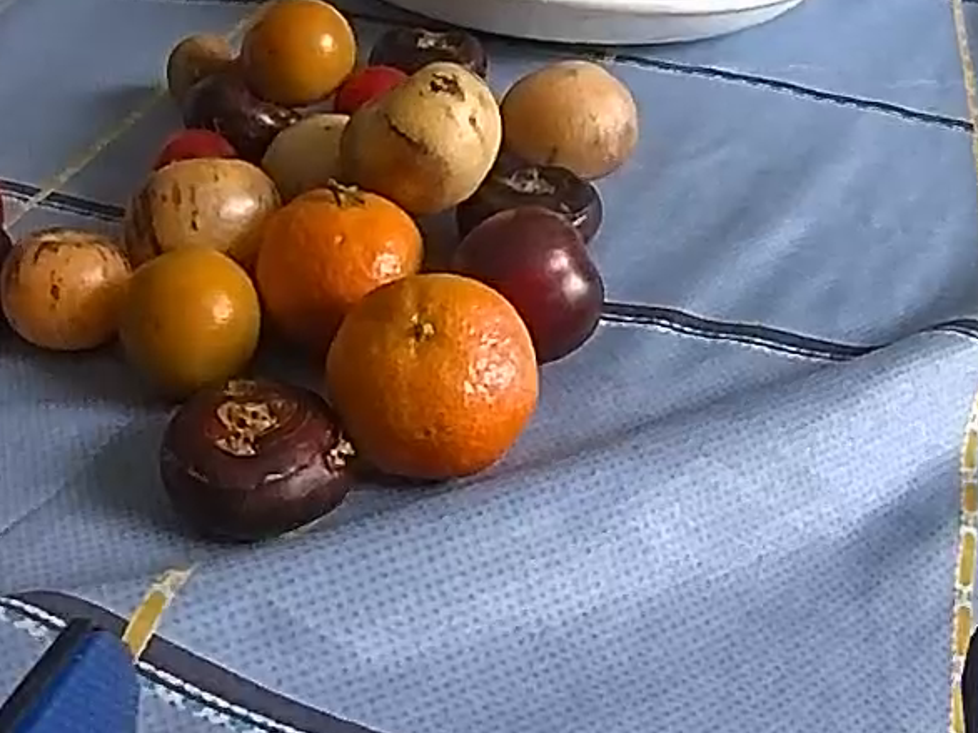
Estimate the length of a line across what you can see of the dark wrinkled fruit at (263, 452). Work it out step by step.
Actual span ≈ 4.0 cm
Endpoints: (170, 499), (335, 417)
Span in pixels = sqrt((335 - 170)^2 + (499 - 417)^2) = 184 px
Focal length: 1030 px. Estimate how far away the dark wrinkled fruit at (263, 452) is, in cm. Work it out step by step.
Distance = focal length * actual span / span in pixels = 1030 * 4.0 / 184 = 22.4 cm
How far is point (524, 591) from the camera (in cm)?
20.2
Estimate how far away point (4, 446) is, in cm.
22.7
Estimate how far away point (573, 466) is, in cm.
22.2
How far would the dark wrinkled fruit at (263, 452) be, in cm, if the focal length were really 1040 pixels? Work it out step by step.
Distance = focal length * actual span / span in pixels = 1040 * 4.0 / 184 = 22.6 cm
